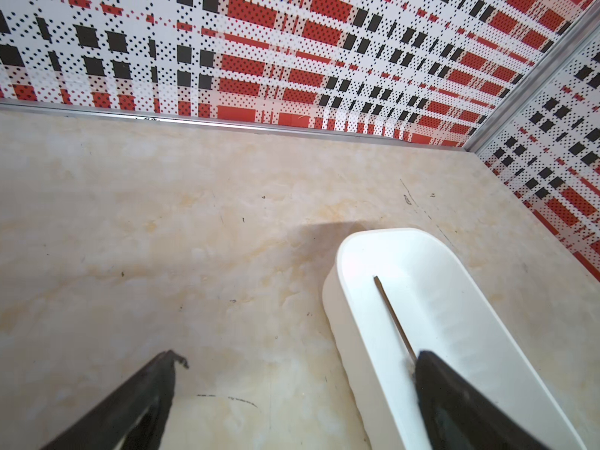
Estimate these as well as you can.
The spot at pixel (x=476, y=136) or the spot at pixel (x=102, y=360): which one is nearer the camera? The spot at pixel (x=102, y=360)
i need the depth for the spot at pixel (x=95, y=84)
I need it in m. 0.343 m
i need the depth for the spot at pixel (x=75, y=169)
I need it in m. 0.292 m
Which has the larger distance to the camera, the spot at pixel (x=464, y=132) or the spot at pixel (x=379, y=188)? The spot at pixel (x=464, y=132)
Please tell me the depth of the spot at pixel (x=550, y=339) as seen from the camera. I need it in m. 0.357 m
